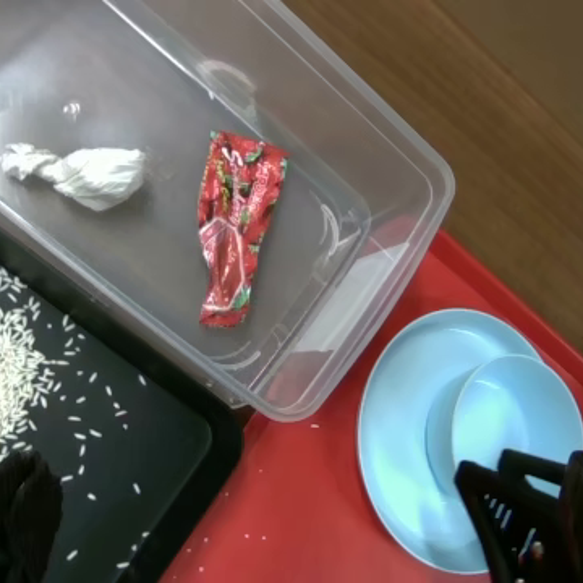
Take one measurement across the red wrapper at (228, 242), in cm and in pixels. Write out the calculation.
Physical size ≈ 13.4 cm
Edge pixels: (210, 326), (252, 139)
Apparent size = √((252 - 210)² + (326 - 139)²) = 192 px
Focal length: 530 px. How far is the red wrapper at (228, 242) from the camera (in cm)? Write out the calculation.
Distance = focal length × physical size / apparent size = 530 × 13.4 / 192 = 37.0 cm
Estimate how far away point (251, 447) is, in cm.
33.7
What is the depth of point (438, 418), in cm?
38.8
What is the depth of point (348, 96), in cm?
31.0
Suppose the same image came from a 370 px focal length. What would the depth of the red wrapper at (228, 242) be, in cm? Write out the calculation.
Distance = focal length × physical size / apparent size = 370 × 13.4 / 192 = 25.8 cm
